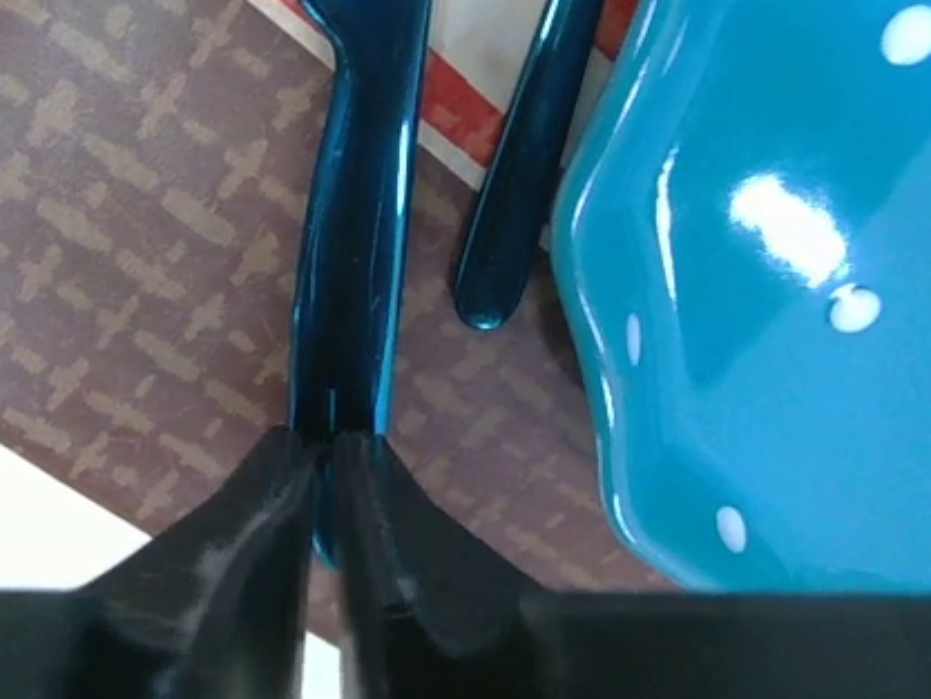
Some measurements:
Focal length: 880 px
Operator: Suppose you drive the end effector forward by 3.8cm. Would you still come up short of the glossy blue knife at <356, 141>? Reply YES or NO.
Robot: NO
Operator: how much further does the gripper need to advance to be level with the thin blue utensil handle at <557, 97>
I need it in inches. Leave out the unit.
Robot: 1.0
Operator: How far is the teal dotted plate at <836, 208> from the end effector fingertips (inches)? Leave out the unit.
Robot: 3.4
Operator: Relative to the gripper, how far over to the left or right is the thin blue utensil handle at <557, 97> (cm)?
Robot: right 3.4
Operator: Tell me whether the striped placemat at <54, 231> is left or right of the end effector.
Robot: left
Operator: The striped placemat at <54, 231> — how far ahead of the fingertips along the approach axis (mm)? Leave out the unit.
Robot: 19
